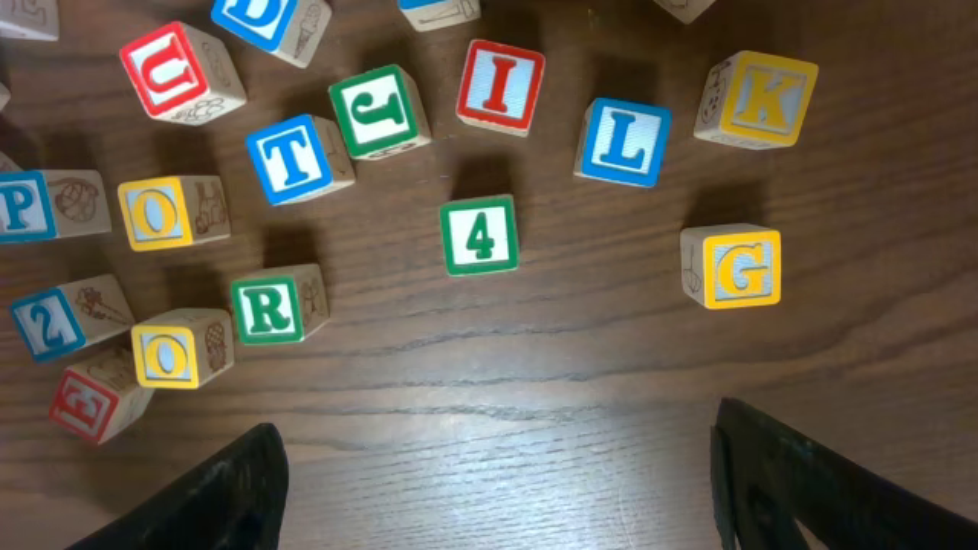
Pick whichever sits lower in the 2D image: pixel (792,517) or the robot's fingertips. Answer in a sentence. In the 2D image, pixel (792,517) appears lower than the robot's fingertips.
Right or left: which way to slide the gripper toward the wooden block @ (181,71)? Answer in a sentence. Relative to the gripper, the wooden block @ (181,71) is on the left.
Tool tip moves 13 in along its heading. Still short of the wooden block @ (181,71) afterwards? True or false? false
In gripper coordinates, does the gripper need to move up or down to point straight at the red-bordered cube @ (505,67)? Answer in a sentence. In the gripper frame, the vertical direction toward the red-bordered cube @ (505,67) is up.
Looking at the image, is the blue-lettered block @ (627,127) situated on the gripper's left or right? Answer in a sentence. To bring the tool in line with the blue-lettered block @ (627,127), nudge it right.
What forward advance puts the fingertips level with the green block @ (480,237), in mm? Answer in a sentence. For the fingertips to be even with the green block @ (480,237), the arm must advance 119 mm.
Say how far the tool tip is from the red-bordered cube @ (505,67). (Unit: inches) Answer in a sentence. The Euclidean distance from the gripper fingertips to the red-bordered cube @ (505,67) is 6 in.
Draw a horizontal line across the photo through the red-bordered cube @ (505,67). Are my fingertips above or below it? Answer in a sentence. The fingertips appear below the red-bordered cube @ (505,67) in the photo.
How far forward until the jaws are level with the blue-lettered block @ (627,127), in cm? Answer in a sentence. The remaining forward travel before the fingers are even with the blue-lettered block @ (627,127) is 12 cm.
